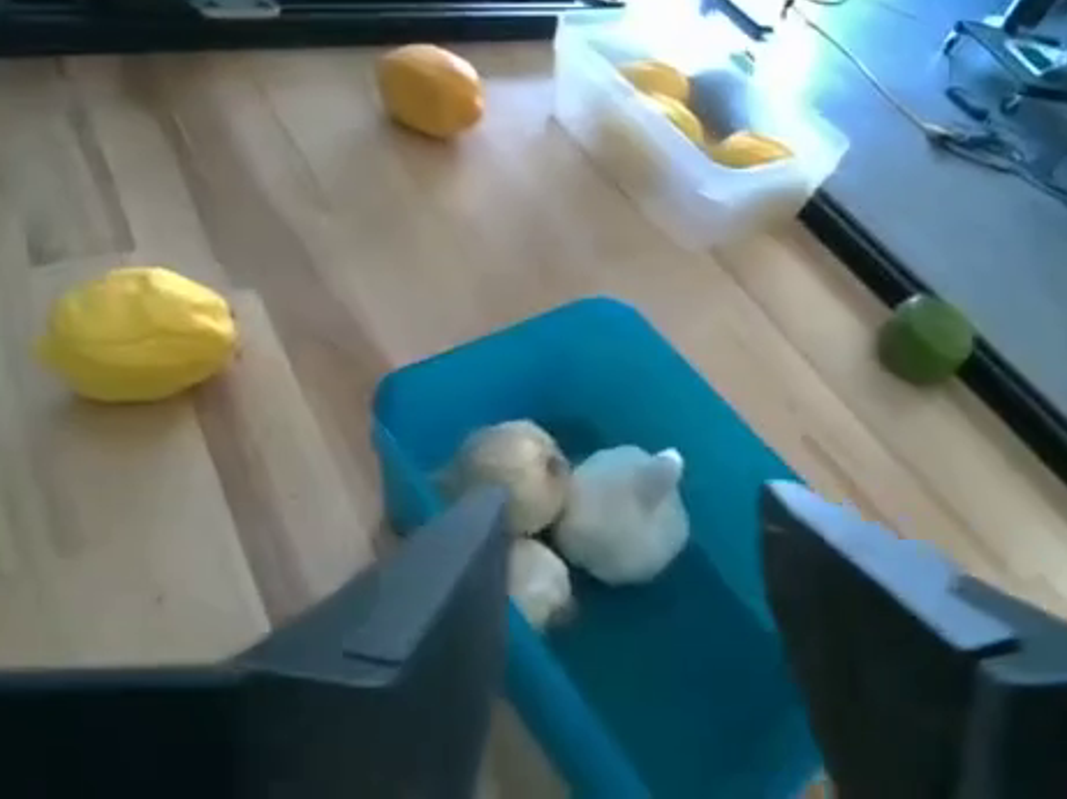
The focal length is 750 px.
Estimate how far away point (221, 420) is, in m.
0.31
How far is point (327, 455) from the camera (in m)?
0.32
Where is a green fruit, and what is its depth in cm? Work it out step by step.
Position in the image: (926, 334)
Edges: (899, 375), (951, 307)
Apparent span = sqrt((951 - 899)**2 + (375 - 307)**2) = 86 px
Physical span ~ 4.8 cm
Distance from the camera = focal length * physical span / apparent span = 750 * 4.8 / 86 = 41.9 cm
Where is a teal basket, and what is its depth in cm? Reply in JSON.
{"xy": [653, 695], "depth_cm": 28.3}
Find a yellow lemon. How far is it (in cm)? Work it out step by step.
Position in the image: (140, 332)
Edges: (136, 267), (136, 401)
Apparent span = 401 - 267 = 134 px
Physical span ~ 5.3 cm
Distance from the camera = focal length * physical span / apparent span = 750 * 5.3 / 134 = 29.7 cm
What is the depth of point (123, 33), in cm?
45.1
